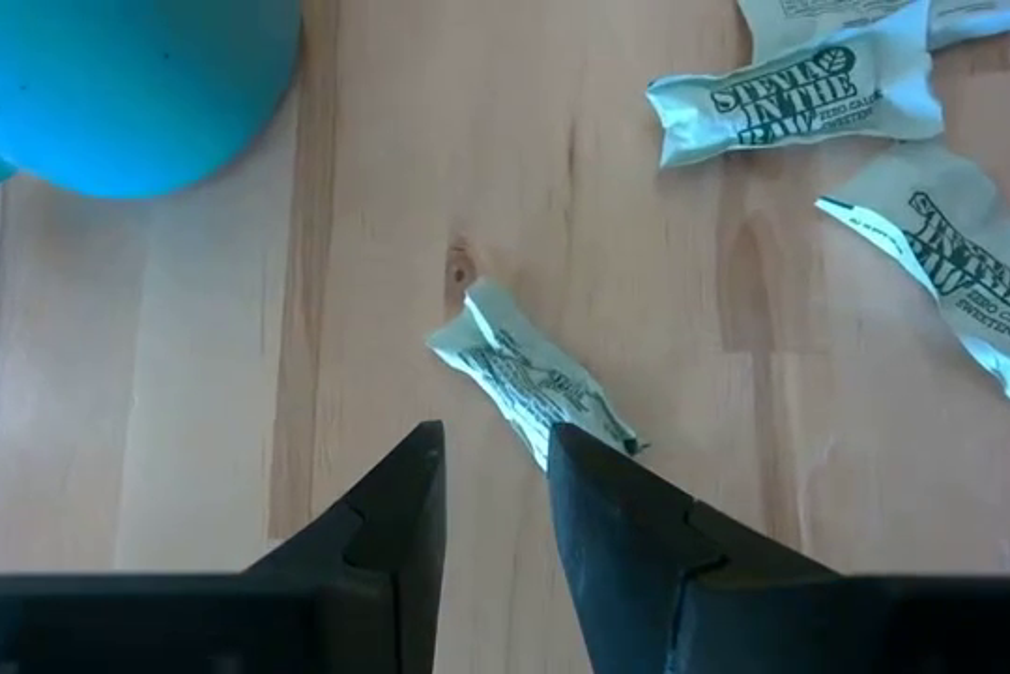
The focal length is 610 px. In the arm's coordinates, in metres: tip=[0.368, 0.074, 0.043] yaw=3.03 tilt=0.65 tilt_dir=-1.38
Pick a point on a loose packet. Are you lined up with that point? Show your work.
Loose packet: at (535, 382)
Where the gripper would land if lowered straight down: (519, 461)
Offset right in the picture ≈ 0.005 m
Offset up in the picture ≈ 0.017 m
Picture right, in the arm's axes = (cos(yaw), sin(yaw)) = (cos(3.03), sin(3.03)) = (-0.994, 0.111)
Picture up, in the arm's axes = (-sin(yaw), cos(yaw)) = (-0.111, -0.994)
Move = offset right * picture right + offset up * picture up = 0.005 * (-0.994, 0.111) + 0.017 * (-0.111, -0.994) = (-0.007, -0.016) m
Goal = tip + move = (0.368, 0.074) + (-0.007, -0.016) = (0.361, 0.058) m
Distance to move = sqrt((-0.007)^2 + (-0.016)^2) = 0.017 m
Lined up (within 0.02 m)? 0.017 < 0.02, so yes
